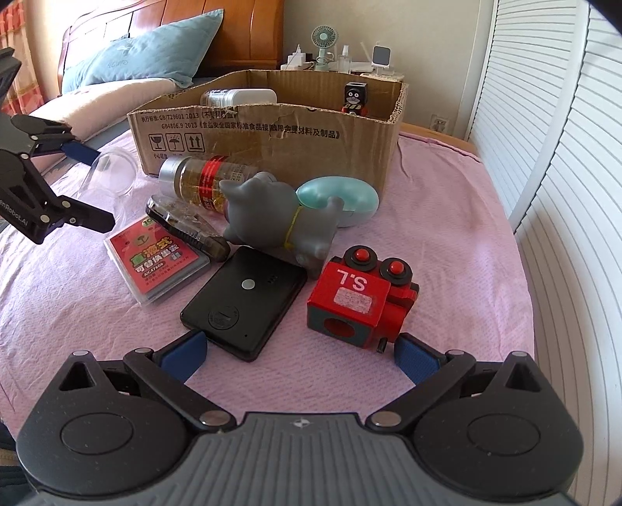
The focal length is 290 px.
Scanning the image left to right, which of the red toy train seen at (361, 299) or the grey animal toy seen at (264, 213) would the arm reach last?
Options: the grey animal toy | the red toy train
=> the red toy train
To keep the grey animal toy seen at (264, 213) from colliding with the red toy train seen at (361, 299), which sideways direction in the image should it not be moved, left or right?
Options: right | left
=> right
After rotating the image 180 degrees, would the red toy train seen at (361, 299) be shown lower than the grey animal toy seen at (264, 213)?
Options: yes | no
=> no
